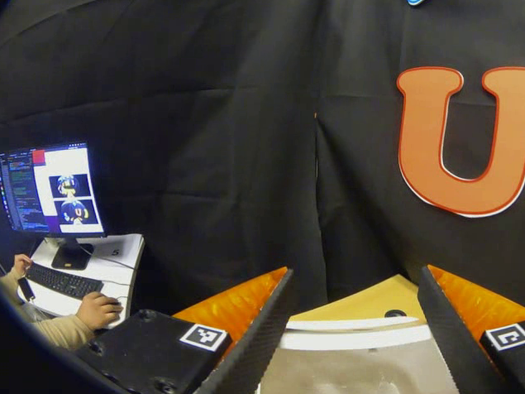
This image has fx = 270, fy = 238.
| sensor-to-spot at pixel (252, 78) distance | 64.6 cm |
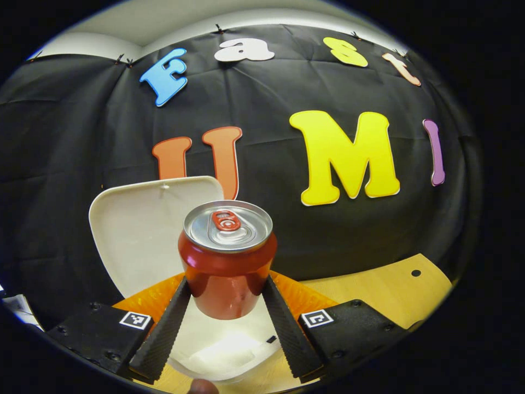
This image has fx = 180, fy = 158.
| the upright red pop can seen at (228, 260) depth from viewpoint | 8.5 cm |
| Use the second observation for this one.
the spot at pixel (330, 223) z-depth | 48.4 cm |
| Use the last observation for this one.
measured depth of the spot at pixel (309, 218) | 48.6 cm |
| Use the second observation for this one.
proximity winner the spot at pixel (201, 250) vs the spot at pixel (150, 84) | the spot at pixel (201, 250) |
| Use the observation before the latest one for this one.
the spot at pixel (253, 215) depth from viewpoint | 80.9 cm |
